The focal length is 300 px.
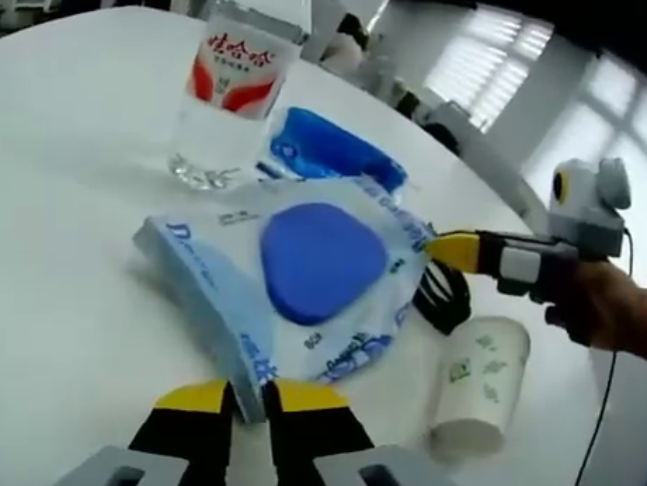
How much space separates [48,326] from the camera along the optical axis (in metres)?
0.088

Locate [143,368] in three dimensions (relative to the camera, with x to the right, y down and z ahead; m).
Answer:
(-0.077, 0.057, 0.106)

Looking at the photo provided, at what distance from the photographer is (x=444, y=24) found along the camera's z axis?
336.8 centimetres

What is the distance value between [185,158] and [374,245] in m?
0.147

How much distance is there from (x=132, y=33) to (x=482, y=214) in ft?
2.349

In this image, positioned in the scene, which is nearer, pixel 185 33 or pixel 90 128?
pixel 90 128

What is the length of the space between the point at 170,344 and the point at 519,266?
0.799 feet

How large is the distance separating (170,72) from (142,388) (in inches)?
13.83

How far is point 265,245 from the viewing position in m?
0.167

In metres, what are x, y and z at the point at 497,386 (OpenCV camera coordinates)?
(0.110, 0.085, 0.143)

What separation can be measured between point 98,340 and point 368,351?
14.4cm

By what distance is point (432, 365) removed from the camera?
7.66 inches

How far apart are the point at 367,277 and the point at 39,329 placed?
7.47 inches

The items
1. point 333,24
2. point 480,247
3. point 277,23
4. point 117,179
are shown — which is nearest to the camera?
point 277,23

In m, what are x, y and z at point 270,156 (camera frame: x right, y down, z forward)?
(-0.048, -0.080, 0.264)

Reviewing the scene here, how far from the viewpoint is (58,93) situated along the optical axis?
0.176 metres

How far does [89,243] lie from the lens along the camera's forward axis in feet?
0.408

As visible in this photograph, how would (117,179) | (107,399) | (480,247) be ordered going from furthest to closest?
1. (480,247)
2. (117,179)
3. (107,399)

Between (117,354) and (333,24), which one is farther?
(333,24)

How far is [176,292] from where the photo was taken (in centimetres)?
13.7

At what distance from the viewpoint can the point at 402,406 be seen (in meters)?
0.161

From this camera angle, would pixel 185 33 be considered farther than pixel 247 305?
Yes

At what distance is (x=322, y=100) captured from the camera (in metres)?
0.464
